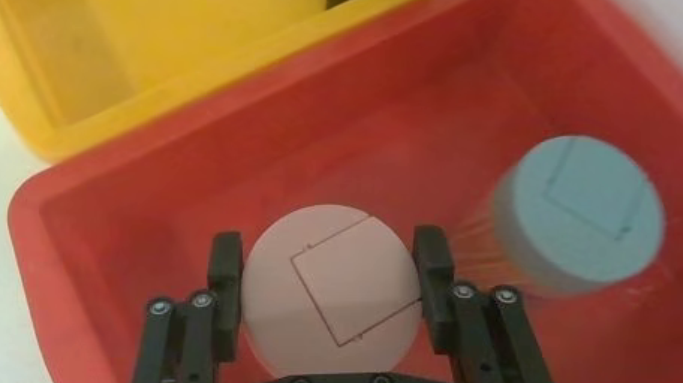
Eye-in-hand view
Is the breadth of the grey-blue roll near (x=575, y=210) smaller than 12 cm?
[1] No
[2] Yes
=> [2] Yes
